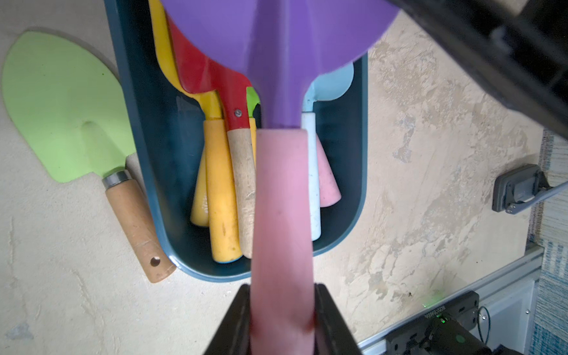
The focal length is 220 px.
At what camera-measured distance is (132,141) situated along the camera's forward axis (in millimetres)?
177

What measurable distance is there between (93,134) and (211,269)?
5.27 inches

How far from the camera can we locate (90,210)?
0.595 feet

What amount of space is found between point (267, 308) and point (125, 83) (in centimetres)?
12.9

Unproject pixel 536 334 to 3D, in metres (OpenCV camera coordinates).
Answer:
(0.581, 0.337, 0.510)

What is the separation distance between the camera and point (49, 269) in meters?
0.18

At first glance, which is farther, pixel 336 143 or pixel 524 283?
pixel 524 283

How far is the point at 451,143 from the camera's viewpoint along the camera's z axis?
1.012 ft

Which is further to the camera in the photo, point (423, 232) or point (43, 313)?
point (423, 232)

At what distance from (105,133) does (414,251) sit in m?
0.40

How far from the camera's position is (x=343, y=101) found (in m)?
0.19

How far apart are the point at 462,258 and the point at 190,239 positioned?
0.43 meters

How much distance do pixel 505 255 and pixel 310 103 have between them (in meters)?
0.51

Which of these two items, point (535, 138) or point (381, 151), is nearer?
point (381, 151)

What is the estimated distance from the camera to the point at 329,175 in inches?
7.77

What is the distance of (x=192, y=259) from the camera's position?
15.8cm

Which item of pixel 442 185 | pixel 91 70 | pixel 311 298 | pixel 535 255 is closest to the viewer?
pixel 311 298

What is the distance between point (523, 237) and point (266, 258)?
59.4cm

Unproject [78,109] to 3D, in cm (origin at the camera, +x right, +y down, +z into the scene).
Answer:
(-15.5, -4.9, 16.3)

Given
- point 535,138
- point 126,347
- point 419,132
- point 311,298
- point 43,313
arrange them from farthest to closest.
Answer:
point 535,138 → point 419,132 → point 126,347 → point 43,313 → point 311,298

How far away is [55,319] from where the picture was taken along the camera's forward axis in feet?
0.62

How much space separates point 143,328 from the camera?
0.712ft

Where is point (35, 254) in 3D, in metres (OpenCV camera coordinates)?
(-0.199, 0.058, 0.175)
